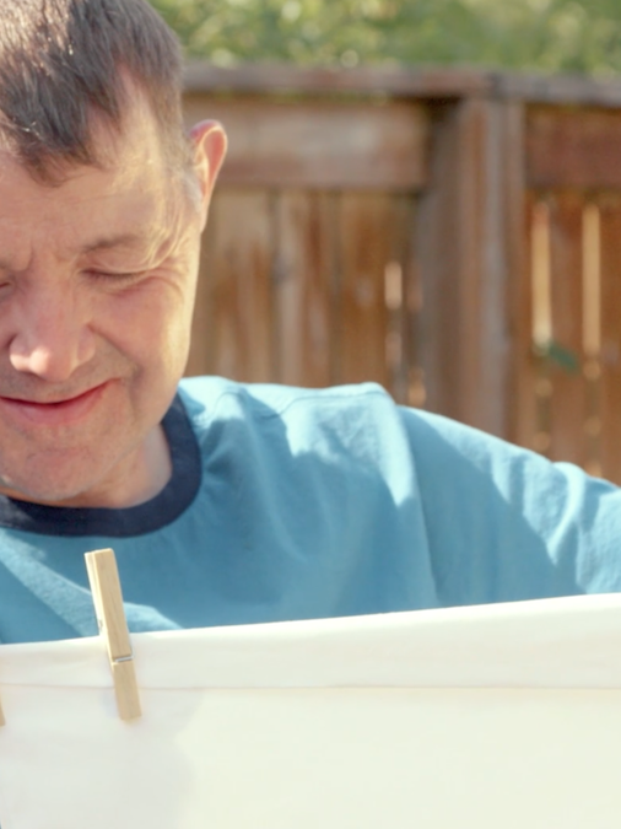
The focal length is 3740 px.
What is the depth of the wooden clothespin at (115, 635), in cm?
233.0
